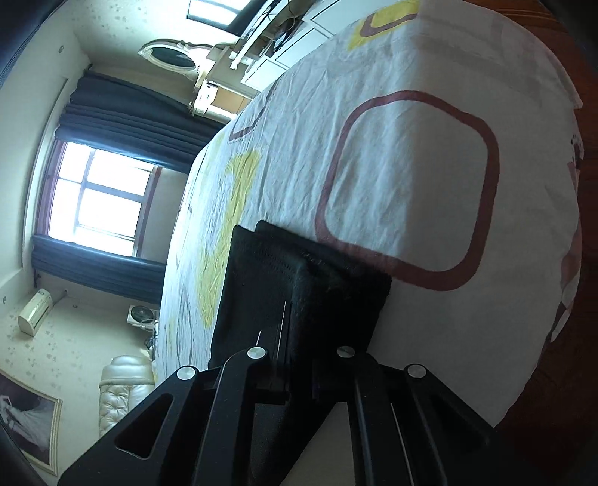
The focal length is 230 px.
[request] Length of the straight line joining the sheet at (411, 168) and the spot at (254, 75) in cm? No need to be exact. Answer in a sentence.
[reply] That's roughly 177 cm.
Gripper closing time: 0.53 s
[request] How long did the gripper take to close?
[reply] 0.53 seconds
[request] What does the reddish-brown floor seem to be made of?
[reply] Wood
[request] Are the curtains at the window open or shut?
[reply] The curtains are open, with one on each side of the window.
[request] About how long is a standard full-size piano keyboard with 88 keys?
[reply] A standard 88-key piano keyboard is about 1.2 metres long.
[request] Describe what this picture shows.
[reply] A sideways view of a bedroom shows a black gripper over a folded black cloth on a white bed sheet with maroon and yellow shapes, with a window and dark curtains behind.
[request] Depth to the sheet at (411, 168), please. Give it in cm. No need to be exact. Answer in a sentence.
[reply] The depth is 10 cm.
